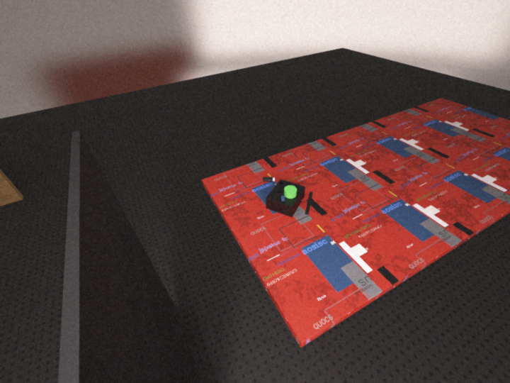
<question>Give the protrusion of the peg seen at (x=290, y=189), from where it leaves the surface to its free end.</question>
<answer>~22mm</answer>
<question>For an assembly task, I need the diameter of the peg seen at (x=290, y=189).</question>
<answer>~40mm</answer>
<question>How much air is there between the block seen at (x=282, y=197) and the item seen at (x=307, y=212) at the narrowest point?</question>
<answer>~14mm</answer>
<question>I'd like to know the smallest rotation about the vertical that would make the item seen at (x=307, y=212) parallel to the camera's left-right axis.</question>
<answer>~73°</answer>
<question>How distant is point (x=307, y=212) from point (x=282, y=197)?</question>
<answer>~100mm</answer>
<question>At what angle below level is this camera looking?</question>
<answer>~41°</answer>
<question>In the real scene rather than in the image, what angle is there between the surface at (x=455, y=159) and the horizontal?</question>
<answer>~0°</answer>
